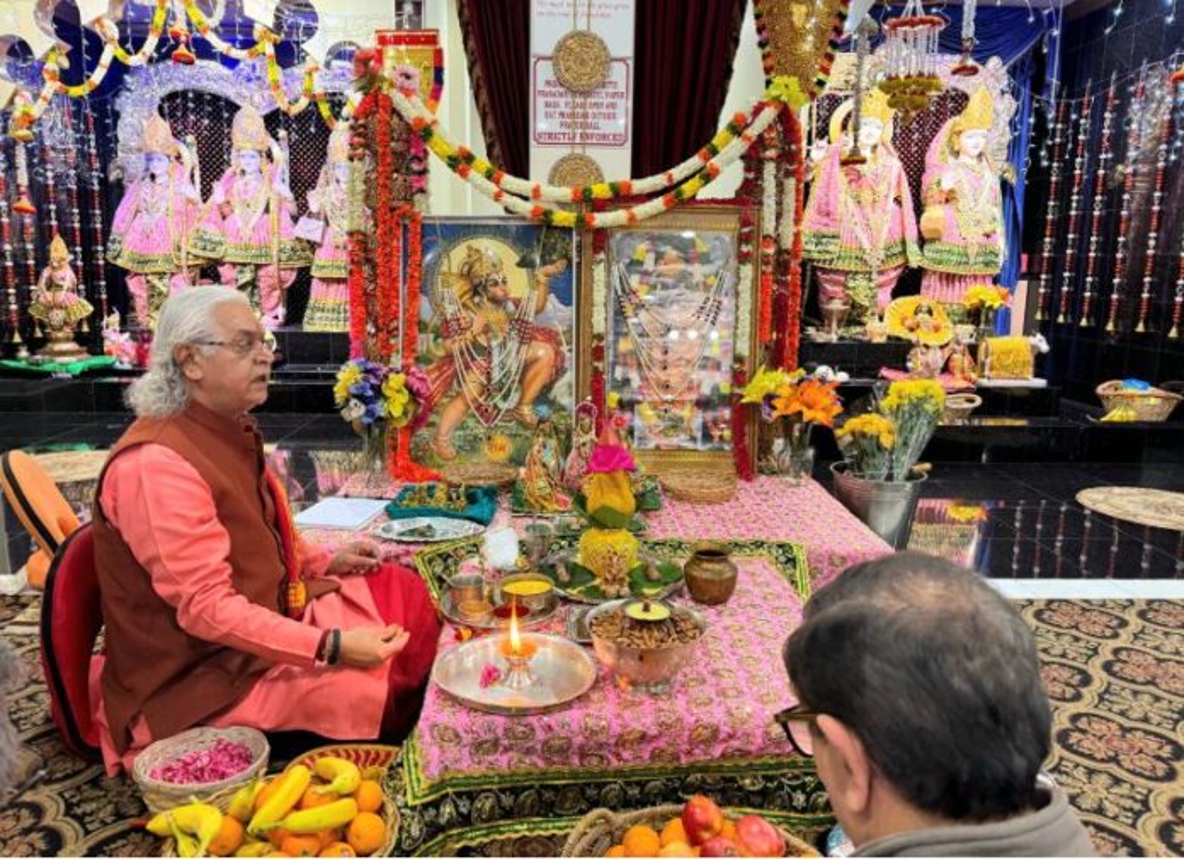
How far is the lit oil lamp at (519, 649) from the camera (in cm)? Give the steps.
Endpoints: (517, 616), (505, 682)
Real size ~ 16.0 cm
Size in the image = sqrt((517 - 505)**2 + (682 - 616)**2) = 67 px
Focal length ~ 920 px
Distance from the camera = focal length * real size / size in the image = 920 * 16.0 / 67 = 219.7 cm
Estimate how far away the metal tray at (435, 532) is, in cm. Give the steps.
Endpoints: (372, 529), (484, 529)
Real size ~ 38.8 cm
Size in the image = 484 - 372 = 112 px
Distance from the camera = focal length * real size / size in the image = 920 * 38.8 / 112 = 318.7 cm
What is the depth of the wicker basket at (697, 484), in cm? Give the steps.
Endpoints: (659, 480), (736, 486)
Real size ~ 31.8 cm
Size in the image = sqrt((736 - 659)**2 + (486 - 480)**2) = 77 px
Distance from the camera = focal length * real size / size in the image = 920 * 31.8 / 77 = 379.9 cm
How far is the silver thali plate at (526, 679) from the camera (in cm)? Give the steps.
Endpoints: (431, 672), (597, 672)
Real size ~ 39.5 cm
Size in the image = 597 - 431 = 166 px
Distance from the camera = focal length * real size / size in the image = 920 * 39.5 / 166 = 218.9 cm
